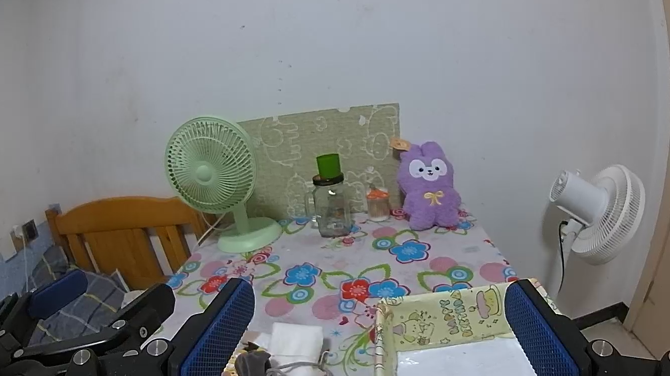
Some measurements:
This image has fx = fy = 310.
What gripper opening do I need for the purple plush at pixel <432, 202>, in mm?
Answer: Just about 120 millimetres.
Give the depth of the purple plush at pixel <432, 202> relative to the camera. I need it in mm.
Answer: Around 694 millimetres.
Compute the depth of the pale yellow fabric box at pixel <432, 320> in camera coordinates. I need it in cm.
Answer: The depth is 33.6 centimetres.
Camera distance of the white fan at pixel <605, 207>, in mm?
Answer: Roughly 655 millimetres from the viewpoint.
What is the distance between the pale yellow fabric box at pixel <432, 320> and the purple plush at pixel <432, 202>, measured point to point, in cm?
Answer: Just about 38.4 centimetres.
